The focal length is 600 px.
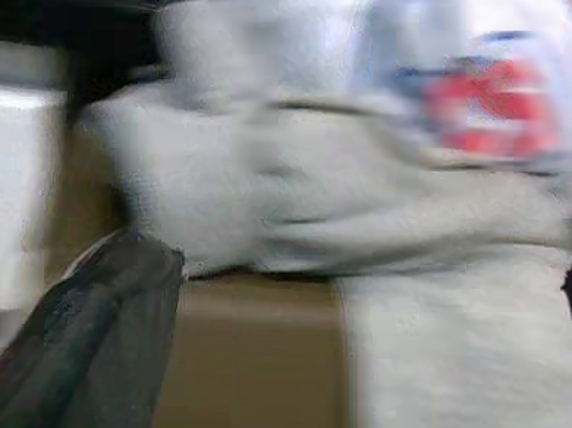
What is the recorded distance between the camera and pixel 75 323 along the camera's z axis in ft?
0.224

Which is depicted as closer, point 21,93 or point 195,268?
point 195,268

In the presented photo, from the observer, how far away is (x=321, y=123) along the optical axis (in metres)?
0.280

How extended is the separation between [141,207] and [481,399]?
0.598ft

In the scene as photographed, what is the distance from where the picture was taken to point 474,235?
0.317 meters

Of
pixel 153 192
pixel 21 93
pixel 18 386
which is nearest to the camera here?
pixel 18 386

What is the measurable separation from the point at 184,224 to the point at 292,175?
2.00 inches

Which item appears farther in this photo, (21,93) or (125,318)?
(21,93)

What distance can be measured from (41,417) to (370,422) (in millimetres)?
237

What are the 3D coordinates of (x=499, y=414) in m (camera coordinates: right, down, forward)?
(0.104, 0.098, 0.281)

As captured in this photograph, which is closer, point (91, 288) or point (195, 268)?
point (91, 288)

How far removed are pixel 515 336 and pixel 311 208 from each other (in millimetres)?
122

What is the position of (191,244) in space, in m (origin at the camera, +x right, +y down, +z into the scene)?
(-0.041, 0.013, 0.263)

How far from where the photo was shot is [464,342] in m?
0.282

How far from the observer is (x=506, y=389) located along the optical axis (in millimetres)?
283

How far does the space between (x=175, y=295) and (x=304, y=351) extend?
0.183 m

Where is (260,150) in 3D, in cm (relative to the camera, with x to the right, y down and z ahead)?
(-1.0, -2.6, 25.0)

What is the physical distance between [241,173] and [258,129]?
0.021 metres

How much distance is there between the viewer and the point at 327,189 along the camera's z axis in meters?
0.273

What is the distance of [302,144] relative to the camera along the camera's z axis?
0.266 meters

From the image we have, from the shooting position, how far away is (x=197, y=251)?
267mm

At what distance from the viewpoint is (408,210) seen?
0.301 metres

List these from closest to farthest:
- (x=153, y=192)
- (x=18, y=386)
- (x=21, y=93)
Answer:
(x=18, y=386)
(x=153, y=192)
(x=21, y=93)
